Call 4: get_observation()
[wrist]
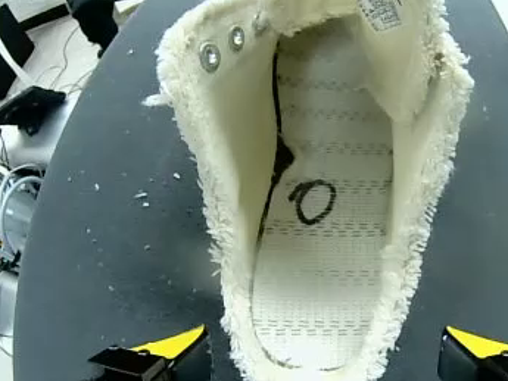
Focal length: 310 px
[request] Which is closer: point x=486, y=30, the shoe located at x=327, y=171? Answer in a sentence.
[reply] When point x=486, y=30 and the shoe located at x=327, y=171 are compared by distance to the camera, the closer is the shoe located at x=327, y=171.
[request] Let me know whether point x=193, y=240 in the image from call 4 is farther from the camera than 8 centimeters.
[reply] Yes
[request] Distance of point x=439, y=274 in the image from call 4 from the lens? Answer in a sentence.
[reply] Measured from the camera, point x=439, y=274 in the image from call 4 is 14.2 centimeters away.
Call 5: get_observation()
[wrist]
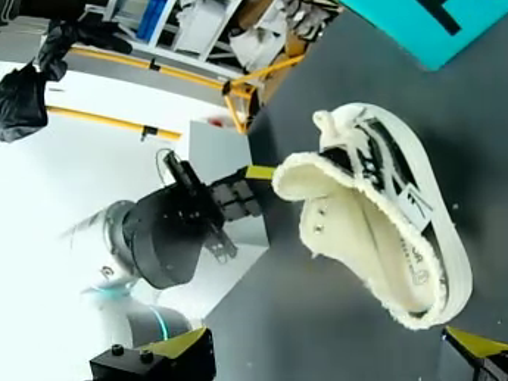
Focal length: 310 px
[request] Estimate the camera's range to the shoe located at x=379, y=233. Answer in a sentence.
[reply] From the lens, the shoe located at x=379, y=233 is about 24.2 centimeters away.
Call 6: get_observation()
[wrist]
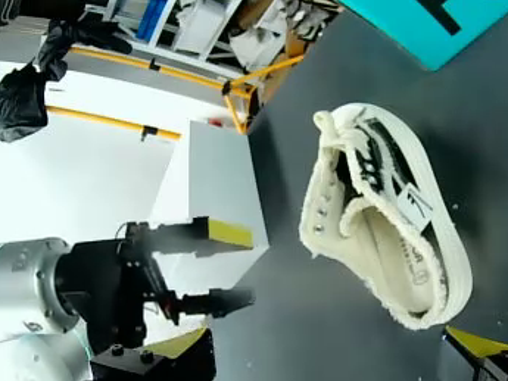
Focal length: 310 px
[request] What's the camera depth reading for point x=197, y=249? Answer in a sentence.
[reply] The camera sees point x=197, y=249 at a depth of 25.1 centimeters.
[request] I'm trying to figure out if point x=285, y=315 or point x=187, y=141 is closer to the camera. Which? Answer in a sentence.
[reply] In this photo, of point x=285, y=315 and point x=187, y=141, the one closer to the camera is point x=285, y=315.
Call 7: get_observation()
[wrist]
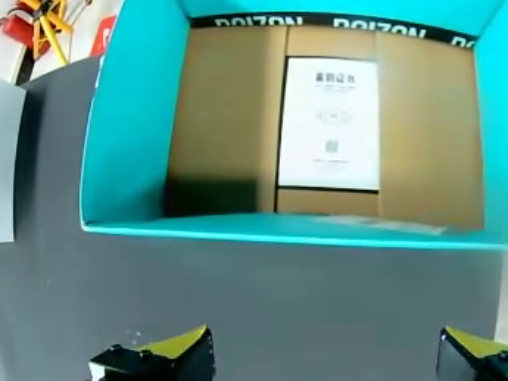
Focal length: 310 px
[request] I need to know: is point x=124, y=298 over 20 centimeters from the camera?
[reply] Yes
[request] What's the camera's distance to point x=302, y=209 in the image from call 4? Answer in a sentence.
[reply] The estimated depth of point x=302, y=209 in the image from call 4 from the camera is 15.5 centimeters.
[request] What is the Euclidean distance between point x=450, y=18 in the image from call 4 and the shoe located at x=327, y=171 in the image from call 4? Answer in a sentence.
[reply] Going straight from point x=450, y=18 in the image from call 4 to the shoe located at x=327, y=171 in the image from call 4 covers 21.7 centimeters.
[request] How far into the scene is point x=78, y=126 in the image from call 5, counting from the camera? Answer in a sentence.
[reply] Point x=78, y=126 in the image from call 5 has a depth from the camera of 187.4 centimeters.
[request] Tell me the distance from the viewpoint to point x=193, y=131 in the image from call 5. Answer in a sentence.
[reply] The distance between the lens and point x=193, y=131 in the image from call 5 is 61.8 centimeters.
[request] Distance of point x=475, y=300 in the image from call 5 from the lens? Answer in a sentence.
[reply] The distance between the camera and point x=475, y=300 in the image from call 5 comes out to 19.9 centimeters.
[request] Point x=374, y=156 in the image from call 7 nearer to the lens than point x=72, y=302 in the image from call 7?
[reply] Yes
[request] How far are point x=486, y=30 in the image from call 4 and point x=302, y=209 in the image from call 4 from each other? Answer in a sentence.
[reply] Measured in 3D, the distance from point x=486, y=30 in the image from call 4 to point x=302, y=209 in the image from call 4 is 26.7 centimeters.
